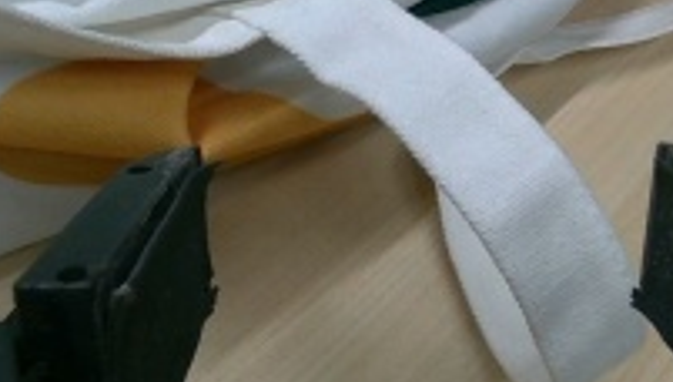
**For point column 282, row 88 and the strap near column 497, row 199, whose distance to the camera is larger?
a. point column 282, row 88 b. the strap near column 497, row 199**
a

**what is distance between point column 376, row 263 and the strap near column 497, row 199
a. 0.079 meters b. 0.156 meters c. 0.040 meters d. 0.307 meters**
a

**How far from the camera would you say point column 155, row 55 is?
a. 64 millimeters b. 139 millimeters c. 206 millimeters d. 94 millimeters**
b

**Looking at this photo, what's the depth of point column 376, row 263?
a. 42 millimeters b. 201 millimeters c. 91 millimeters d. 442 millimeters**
b

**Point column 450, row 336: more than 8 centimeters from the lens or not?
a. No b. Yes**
b

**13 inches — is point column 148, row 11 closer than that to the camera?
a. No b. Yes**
b

